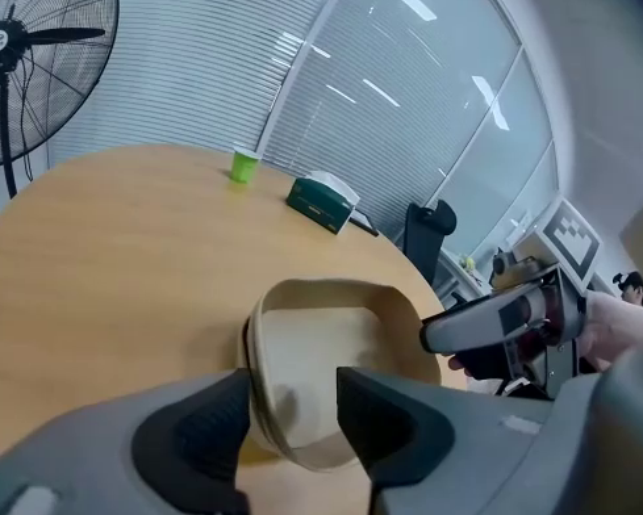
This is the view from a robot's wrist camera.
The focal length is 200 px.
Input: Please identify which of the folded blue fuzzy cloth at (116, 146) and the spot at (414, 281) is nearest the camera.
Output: can't see any folded blue fuzzy cloth
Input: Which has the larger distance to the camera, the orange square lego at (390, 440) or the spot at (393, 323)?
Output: not in the image
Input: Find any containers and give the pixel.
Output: (326, 336)
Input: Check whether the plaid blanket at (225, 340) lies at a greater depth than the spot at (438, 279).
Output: plaid blanket not visible
